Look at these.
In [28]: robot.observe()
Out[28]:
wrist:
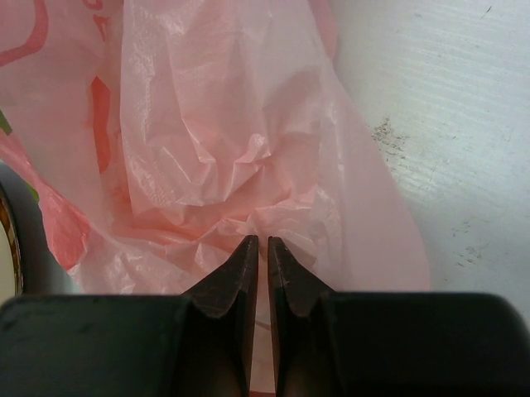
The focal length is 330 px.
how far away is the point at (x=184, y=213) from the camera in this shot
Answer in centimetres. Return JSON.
{"value_cm": 17.0}
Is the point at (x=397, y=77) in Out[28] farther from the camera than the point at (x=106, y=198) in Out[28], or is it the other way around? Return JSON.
{"value": "point at (x=106, y=198) in Out[28]"}
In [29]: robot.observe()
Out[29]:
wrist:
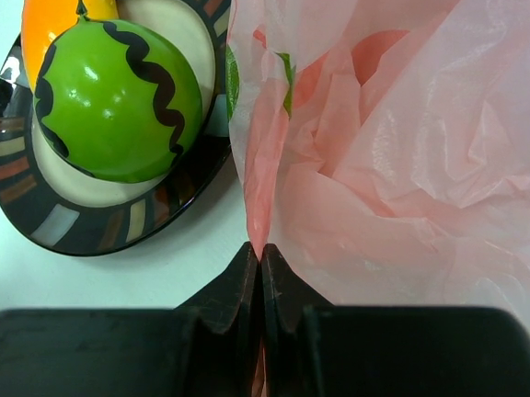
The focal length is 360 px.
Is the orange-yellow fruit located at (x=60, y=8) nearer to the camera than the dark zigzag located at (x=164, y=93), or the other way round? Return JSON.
{"value": "dark zigzag"}
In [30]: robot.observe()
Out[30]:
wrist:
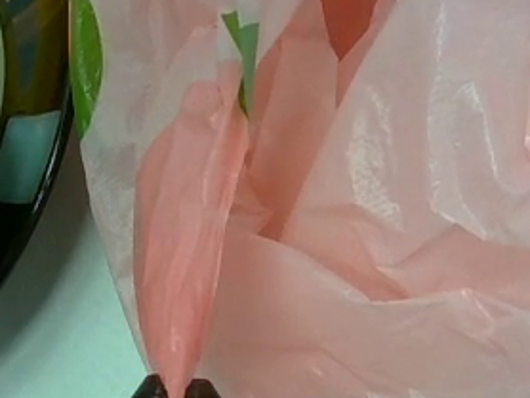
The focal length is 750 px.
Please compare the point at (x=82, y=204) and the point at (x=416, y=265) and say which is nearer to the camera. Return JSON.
{"value": "point at (x=416, y=265)"}
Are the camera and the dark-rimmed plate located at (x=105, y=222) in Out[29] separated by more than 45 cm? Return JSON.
{"value": false}
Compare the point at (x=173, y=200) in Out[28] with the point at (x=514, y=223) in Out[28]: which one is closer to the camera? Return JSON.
{"value": "point at (x=514, y=223) in Out[28]"}
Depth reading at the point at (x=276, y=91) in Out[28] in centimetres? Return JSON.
{"value_cm": 16.4}
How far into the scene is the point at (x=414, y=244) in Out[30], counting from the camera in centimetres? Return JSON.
{"value_cm": 19.0}
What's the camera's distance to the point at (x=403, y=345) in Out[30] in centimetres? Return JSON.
{"value_cm": 18.4}
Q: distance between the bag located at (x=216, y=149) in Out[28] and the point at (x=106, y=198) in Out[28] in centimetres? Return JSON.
{"value_cm": 6.9}
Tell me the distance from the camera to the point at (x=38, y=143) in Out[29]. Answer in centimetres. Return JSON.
{"value_cm": 25.8}
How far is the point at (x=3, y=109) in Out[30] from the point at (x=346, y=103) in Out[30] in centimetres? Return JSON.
{"value_cm": 9.9}
